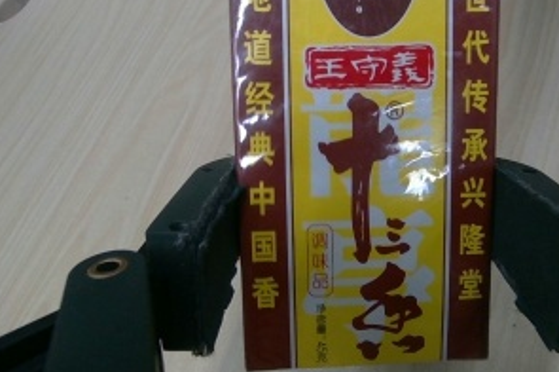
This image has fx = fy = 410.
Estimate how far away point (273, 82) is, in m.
0.083
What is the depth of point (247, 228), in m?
0.086
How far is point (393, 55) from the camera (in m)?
0.084
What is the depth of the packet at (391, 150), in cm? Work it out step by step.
True size ≈ 5.3 cm
Opposite edges: (237, 150), (493, 150)
Apparent size = 493 - 237 = 256 px
Distance = focal length · true size / apparent size = 410 · 5.3 / 256 = 8.5 cm
